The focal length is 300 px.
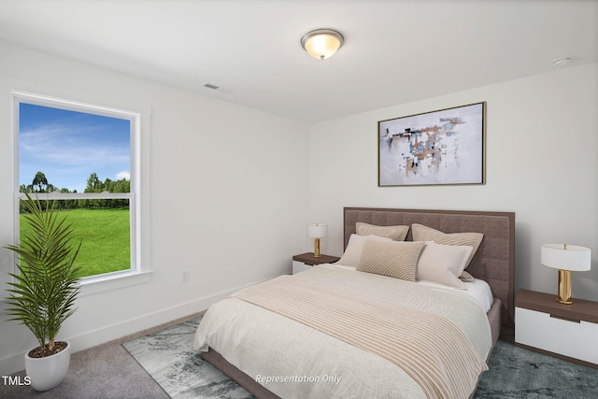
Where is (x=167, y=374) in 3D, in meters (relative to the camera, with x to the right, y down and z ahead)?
(-0.99, 1.31, 2.23)

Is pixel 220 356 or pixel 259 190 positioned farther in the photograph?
pixel 259 190

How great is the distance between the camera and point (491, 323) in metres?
2.47

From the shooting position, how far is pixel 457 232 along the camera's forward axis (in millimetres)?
3197

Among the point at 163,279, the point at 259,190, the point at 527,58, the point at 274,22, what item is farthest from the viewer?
the point at 259,190

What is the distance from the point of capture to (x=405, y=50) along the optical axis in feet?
7.63

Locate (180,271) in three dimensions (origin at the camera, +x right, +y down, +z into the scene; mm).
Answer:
(-1282, 781, 3221)

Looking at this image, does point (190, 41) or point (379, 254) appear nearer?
point (190, 41)

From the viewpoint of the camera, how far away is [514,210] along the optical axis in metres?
2.99

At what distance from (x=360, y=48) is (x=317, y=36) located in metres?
0.42

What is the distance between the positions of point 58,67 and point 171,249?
186 centimetres

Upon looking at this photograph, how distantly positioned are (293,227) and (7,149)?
10.6 ft

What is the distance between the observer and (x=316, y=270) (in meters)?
3.23

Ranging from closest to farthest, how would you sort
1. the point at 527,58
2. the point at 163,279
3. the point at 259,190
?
the point at 527,58
the point at 163,279
the point at 259,190

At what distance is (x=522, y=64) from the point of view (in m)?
2.58

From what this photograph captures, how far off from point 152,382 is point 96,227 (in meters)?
1.55

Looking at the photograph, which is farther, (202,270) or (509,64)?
(202,270)

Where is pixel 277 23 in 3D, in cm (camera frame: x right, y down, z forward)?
(-14, -116, 196)

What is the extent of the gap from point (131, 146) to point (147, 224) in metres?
0.79

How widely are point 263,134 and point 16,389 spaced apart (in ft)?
10.9

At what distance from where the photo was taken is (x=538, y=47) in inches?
89.1

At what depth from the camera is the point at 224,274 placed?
3.63 metres

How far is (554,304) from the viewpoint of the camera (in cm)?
247
